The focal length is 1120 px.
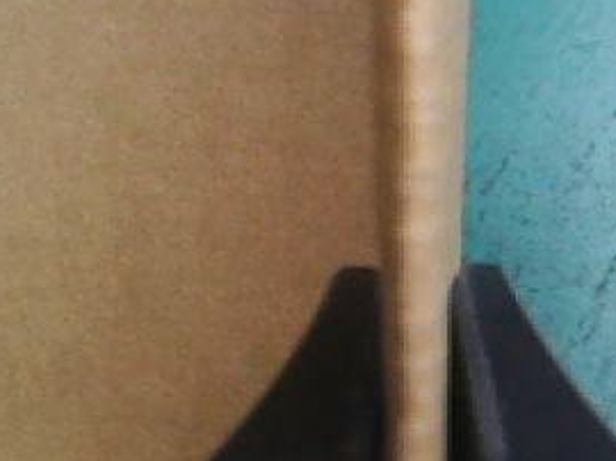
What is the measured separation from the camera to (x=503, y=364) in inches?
3.88

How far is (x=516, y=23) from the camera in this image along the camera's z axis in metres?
0.388

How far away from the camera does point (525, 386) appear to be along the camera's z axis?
0.314ft

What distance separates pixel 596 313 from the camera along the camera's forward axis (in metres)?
0.357

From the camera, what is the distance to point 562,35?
15.10 inches

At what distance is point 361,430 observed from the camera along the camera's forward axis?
0.090m

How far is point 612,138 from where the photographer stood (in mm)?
370

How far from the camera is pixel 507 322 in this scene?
0.106 m

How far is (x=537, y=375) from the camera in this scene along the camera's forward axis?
96 millimetres
